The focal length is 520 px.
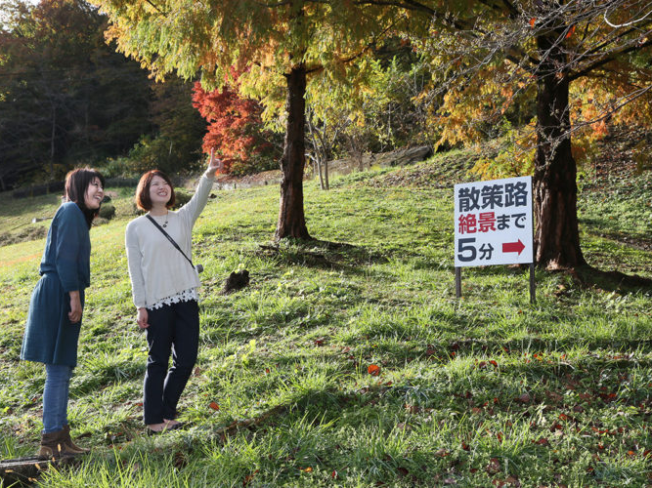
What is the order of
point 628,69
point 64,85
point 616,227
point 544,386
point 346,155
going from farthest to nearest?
point 64,85 → point 346,155 → point 616,227 → point 628,69 → point 544,386

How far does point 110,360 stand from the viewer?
4.75 m

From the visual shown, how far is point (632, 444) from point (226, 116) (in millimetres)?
20026

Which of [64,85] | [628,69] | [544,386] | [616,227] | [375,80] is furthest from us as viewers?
[64,85]

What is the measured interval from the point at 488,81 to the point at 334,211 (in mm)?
5609

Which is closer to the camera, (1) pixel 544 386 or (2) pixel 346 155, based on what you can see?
(1) pixel 544 386

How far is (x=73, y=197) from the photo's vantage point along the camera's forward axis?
10.4ft

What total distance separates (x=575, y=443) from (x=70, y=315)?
9.86ft

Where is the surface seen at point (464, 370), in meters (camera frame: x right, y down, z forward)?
(0.98, 0.90, 3.67)

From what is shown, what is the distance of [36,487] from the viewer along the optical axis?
2650mm

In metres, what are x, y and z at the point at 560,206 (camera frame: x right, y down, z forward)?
(3.08, -0.49, 6.84)

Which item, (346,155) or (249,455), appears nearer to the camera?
(249,455)

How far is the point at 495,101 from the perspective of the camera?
848 cm

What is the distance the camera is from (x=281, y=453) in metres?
2.84

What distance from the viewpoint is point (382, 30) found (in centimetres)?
701

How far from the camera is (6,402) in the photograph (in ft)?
14.3

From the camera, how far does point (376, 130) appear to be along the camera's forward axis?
67.4 feet

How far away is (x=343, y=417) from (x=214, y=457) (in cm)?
86

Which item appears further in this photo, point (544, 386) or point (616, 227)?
point (616, 227)

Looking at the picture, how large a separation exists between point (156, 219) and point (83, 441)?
64.0 inches

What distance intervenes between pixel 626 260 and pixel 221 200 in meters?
14.2

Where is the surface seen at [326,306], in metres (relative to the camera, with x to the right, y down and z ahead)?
(0.00, 0.67, 5.49)

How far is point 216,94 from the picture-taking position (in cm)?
2015
